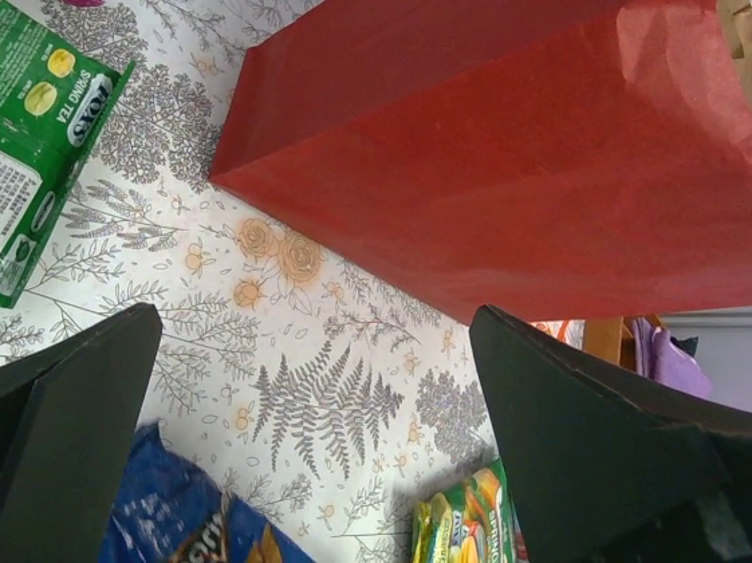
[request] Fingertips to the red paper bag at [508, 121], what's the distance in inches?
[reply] Around 4.7 inches, I'd say.
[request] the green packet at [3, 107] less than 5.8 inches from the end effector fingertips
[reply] No
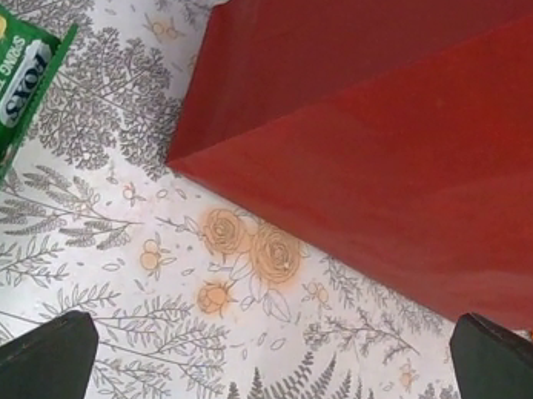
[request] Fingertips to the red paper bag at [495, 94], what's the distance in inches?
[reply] Around 4.5 inches, I'd say.
